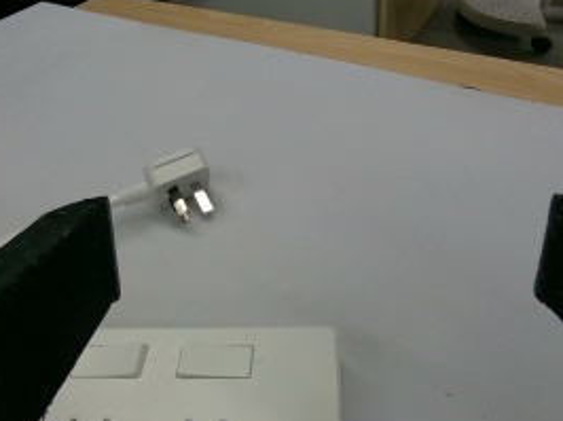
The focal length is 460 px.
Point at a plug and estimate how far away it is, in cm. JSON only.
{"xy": [178, 174], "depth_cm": 26.3}
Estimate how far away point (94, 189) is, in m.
0.31
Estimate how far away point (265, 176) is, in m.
0.30
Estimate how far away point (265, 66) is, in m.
0.41
